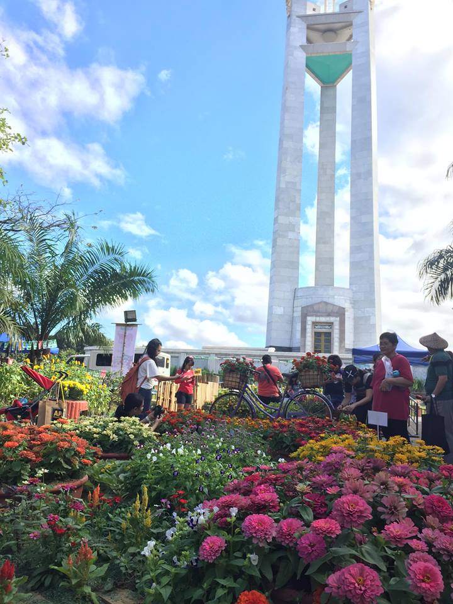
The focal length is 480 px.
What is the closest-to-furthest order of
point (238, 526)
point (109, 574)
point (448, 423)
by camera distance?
point (238, 526) → point (109, 574) → point (448, 423)

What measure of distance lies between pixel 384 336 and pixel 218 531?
370cm

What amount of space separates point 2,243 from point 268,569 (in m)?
10.1

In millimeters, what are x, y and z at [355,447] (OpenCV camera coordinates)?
(1091, 1235, 4066)

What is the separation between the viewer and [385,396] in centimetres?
545

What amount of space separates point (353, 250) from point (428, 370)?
2707cm

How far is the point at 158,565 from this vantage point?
2.60m

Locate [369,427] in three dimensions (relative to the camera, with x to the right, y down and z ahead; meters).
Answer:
(2.23, 1.95, 7.46)

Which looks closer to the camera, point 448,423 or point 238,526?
point 238,526

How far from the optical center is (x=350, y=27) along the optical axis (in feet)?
133

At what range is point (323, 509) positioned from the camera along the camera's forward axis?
2375mm

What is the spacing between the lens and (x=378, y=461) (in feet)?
9.82

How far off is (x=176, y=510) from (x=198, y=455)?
660mm

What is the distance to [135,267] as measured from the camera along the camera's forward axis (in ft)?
47.0

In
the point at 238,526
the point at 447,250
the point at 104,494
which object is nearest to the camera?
the point at 238,526

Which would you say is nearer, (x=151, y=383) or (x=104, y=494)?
(x=104, y=494)

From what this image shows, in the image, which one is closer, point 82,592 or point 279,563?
point 279,563

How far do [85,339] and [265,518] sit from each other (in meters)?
15.7

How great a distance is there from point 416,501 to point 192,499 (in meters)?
1.83

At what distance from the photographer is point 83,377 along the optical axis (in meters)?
11.5

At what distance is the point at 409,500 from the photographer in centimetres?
248

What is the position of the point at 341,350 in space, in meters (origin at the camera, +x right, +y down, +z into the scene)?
(7.32, 3.09, 30.42)

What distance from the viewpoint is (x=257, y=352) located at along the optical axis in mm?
28203
